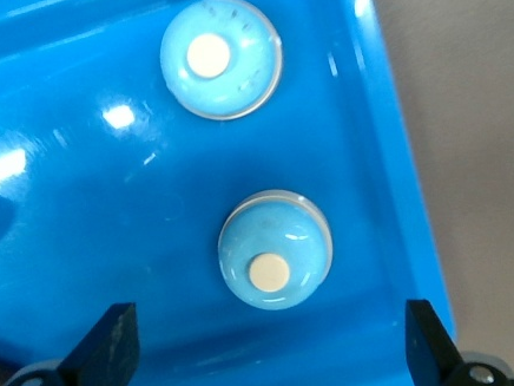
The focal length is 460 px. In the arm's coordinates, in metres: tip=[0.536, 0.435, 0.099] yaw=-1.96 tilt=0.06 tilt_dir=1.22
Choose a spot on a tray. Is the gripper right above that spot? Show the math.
Tray: at (105, 213)
Going straight down, the gripper lands at: (285, 246)
Offset right in the image ~ -0.110 m
Offset up in the image ~ 0.007 m
Image right, in the arm's axes = (cos(yaw), sin(yaw)) = (cos(-1.96), sin(-1.96)) = (-0.379, -0.925)
Image up, in the arm's axes = (-sin(yaw), cos(yaw)) = (0.925, -0.379)
Move = offset right * image right + offset up * image up = -0.110 * (-0.379, -0.925) + 0.007 * (0.925, -0.379) = (0.048, 0.099) m
New position = tip + move = (0.536, 0.435) + (0.048, 0.099) = (0.584, 0.534) m
Distance to move = sqrt(0.048**2 + 0.099**2) = 0.110 m
Lined up (within 0.02 m)? 0.110 >= 0.02, so no
